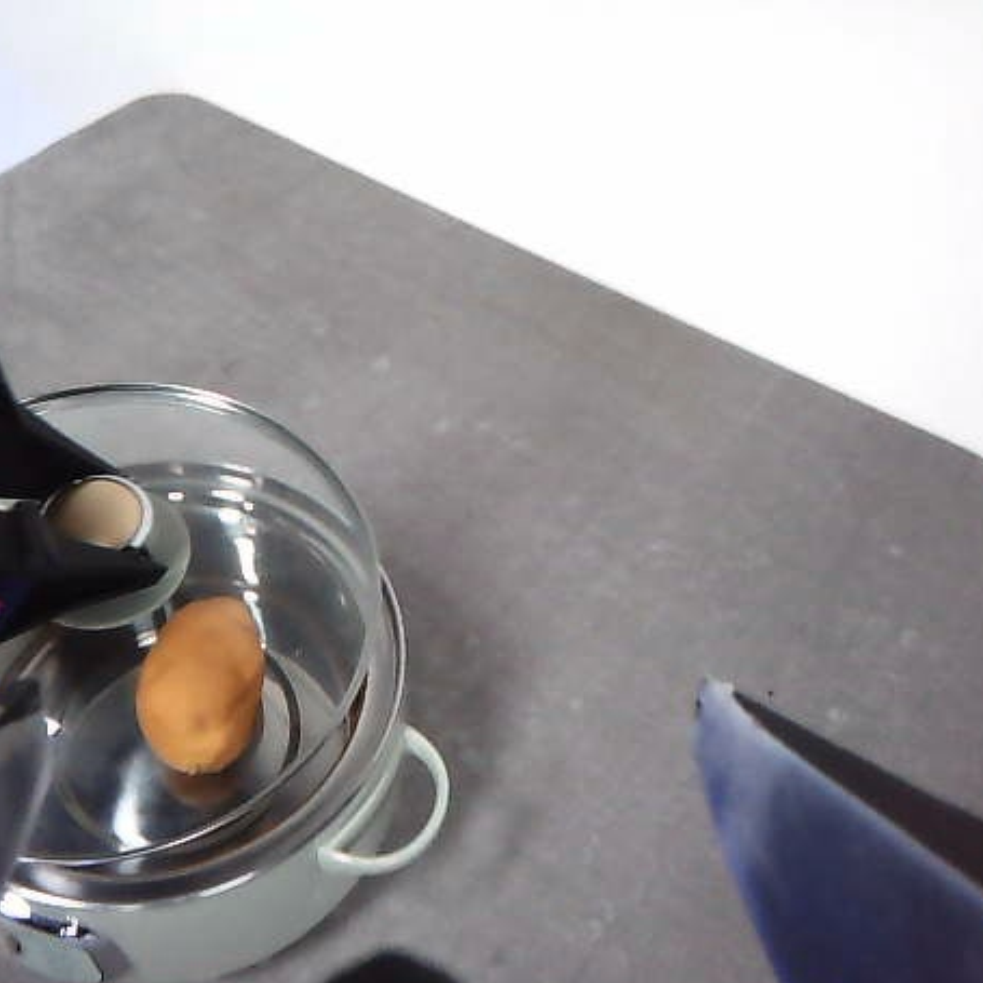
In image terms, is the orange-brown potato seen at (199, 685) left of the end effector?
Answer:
Yes
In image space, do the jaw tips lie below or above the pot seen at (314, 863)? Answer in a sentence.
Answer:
In the camera image, the jaw tips are above the pot seen at (314, 863).
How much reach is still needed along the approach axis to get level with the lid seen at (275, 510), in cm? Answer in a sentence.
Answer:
Counting only the direction the gripper points, the lid seen at (275, 510) is ahead of the jaw tips by 36.5 cm.
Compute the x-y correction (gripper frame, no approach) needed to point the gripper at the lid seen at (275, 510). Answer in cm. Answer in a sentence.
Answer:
In the end effector's frame, pointing the fingers straight at the lid seen at (275, 510) calls for a shift of 5.2 cm left and 11.1 cm down.
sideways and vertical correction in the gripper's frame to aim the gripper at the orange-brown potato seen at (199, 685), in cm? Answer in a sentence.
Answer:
The in-plane displacement from the gripper axis to the orange-brown potato seen at (199, 685) amounts to 8.6 cm left and 18.1 cm down.
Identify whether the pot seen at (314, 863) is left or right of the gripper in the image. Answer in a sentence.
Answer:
Horizontally, the pot seen at (314, 863) is offset from the gripper to the left.
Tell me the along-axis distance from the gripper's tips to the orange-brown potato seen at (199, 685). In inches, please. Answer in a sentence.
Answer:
Depth-wise, along the approach, the orange-brown potato seen at (199, 685) lies in front of the fingers by 12.0 in.
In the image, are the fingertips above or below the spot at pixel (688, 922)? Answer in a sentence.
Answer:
In the image, the fingertips are above the spot at pixel (688, 922).
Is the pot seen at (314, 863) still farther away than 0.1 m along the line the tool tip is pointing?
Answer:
Yes
